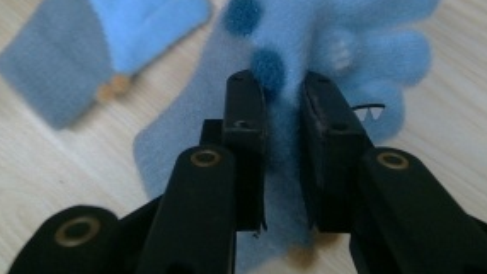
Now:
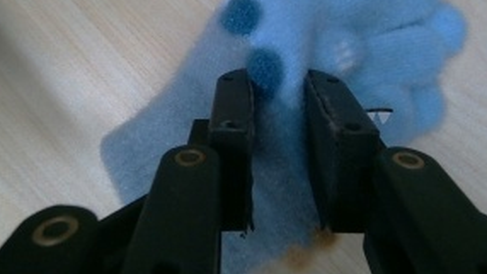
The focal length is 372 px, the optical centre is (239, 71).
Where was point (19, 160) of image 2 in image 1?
out of view
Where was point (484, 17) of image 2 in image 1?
out of view
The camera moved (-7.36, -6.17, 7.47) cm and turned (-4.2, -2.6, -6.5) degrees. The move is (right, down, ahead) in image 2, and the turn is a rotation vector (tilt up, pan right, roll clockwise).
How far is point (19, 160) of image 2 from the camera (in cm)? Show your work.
Same point in image 1: out of view, so can't triangulate
Depth by eye ≈ 14.4 cm
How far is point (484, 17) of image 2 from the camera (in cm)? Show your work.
Same point in image 1: out of view, so can't triangulate
Depth by eye ≈ 13.4 cm
